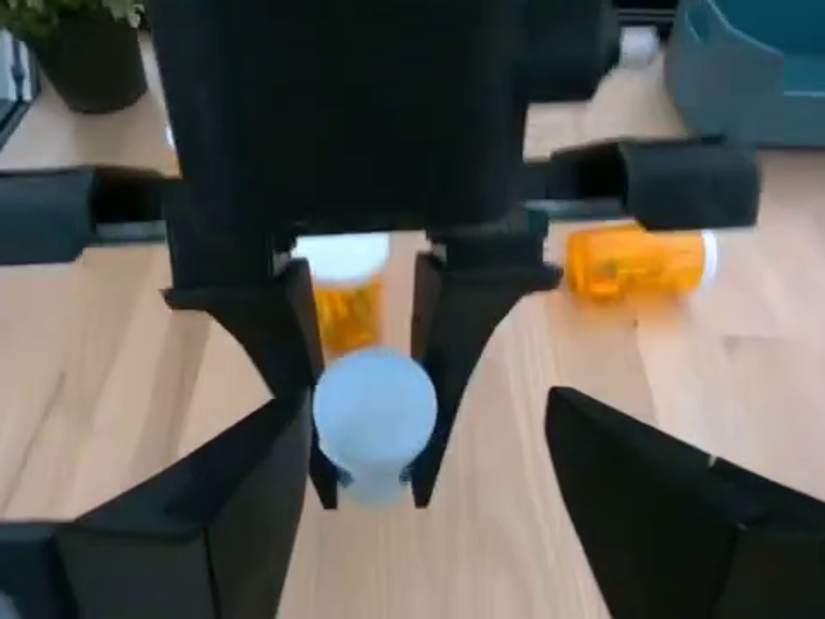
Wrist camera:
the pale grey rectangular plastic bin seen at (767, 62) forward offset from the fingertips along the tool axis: 274 mm
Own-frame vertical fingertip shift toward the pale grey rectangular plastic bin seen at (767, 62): Up
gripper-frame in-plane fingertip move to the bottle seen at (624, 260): Right: 126 mm and down: 25 mm
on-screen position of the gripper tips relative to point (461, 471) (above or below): Above
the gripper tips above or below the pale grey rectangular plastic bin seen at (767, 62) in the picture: Below
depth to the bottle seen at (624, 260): 303 mm
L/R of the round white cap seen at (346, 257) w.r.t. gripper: Left
